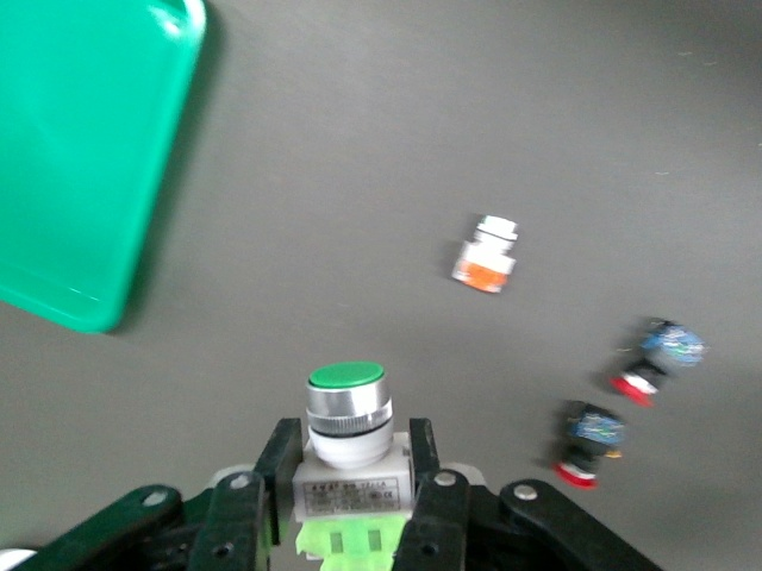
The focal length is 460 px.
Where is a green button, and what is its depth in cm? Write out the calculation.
Position in the image: (350, 374)
Edges: (310, 375), (382, 375)
Apparent span = 382 − 310 = 72 px
Real span ≈ 2.4 cm
Depth = focal length × real span / apparent span = 460 × 2.4 / 72 = 15.3 cm
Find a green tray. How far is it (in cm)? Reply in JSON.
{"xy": [97, 71], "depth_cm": 40.6}
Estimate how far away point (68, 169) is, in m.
0.428
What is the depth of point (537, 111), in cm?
39.3
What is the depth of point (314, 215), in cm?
42.6
